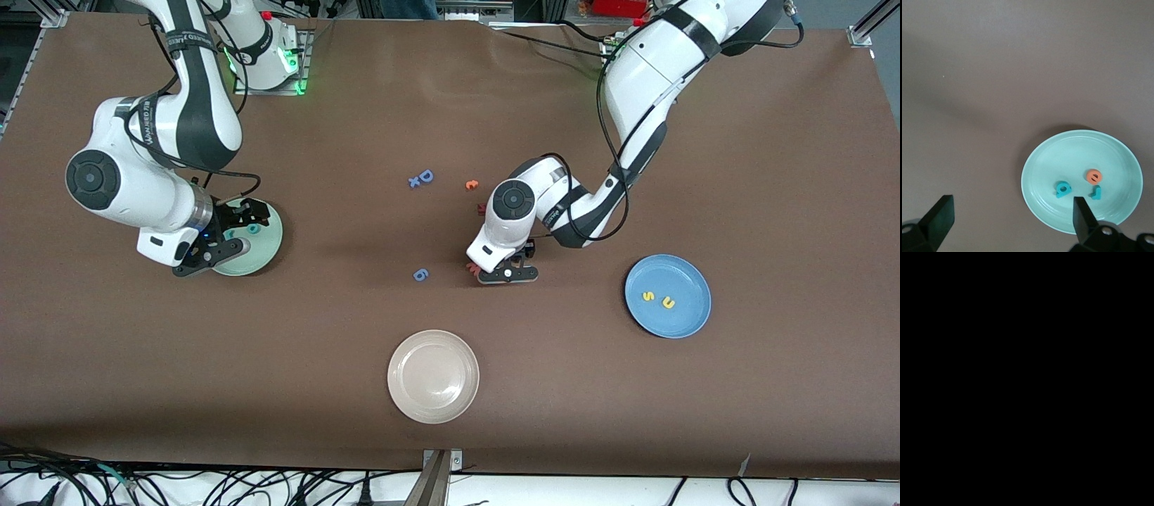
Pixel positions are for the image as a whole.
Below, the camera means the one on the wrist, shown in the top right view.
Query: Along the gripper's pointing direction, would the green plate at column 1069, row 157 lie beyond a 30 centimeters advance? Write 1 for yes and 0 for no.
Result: 0
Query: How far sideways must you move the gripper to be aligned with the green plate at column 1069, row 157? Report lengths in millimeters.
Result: right 83
